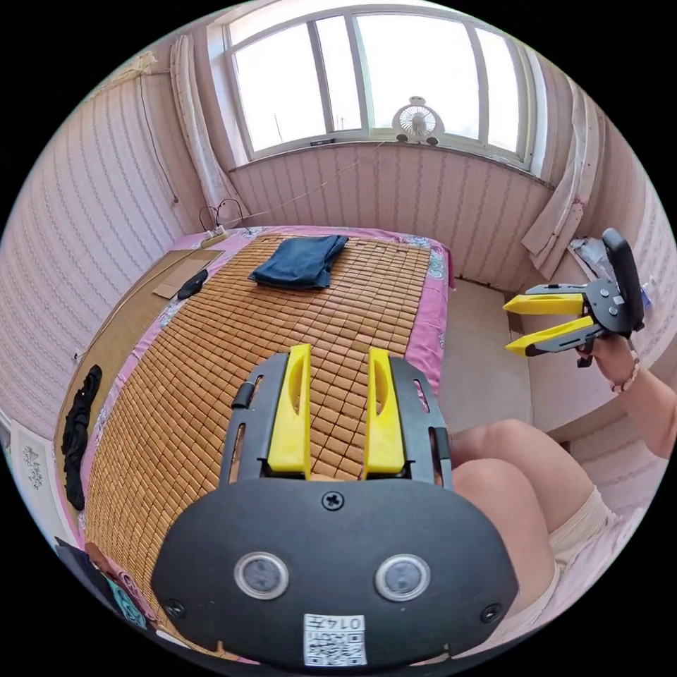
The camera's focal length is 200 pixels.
What is the distance between the camera and pixel x=348, y=306 in centimeters?
About 55.0 centimetres

Tell which is farther away: pixel x=240, y=332 or pixel x=473, y=274.
Pixel x=473, y=274

Do you think pixel x=241, y=295 or pixel x=429, y=195 is closer to the camera?
Pixel x=241, y=295

